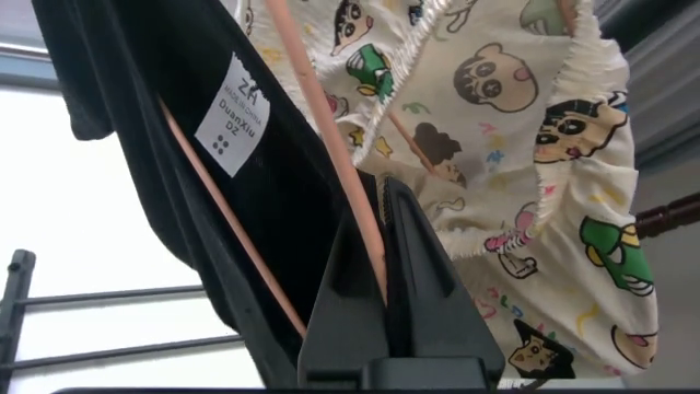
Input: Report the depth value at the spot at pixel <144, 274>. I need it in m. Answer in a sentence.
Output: From where the picture was taken, the spot at pixel <144, 274> is about 0.924m away.
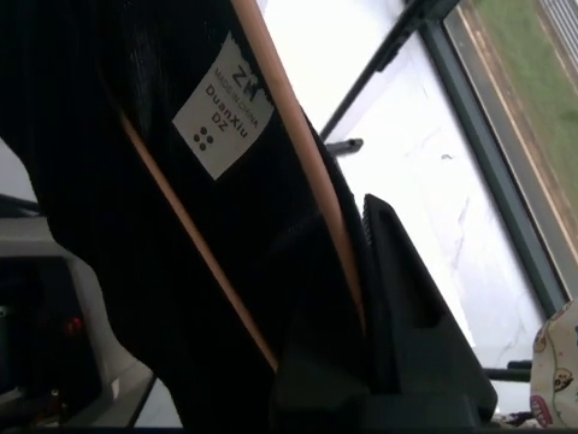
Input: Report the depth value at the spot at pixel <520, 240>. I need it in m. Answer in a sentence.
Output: From where the picture was taken, the spot at pixel <520, 240> is about 1.308m away.
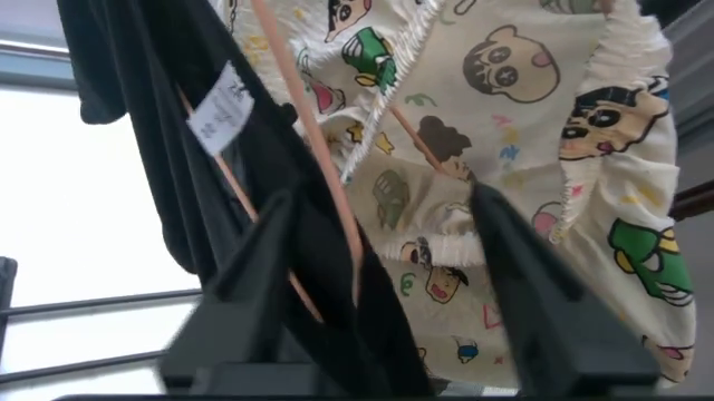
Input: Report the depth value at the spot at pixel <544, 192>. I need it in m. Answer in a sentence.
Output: From where the picture was taken, the spot at pixel <544, 192> is about 0.210m away.
